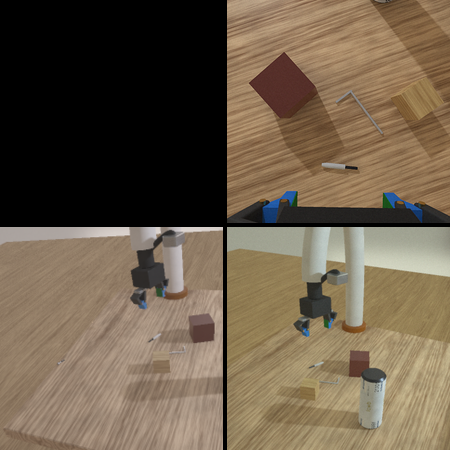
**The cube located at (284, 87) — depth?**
20.8 cm

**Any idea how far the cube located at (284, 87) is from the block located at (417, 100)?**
16.3 cm

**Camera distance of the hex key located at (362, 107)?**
26.5 cm

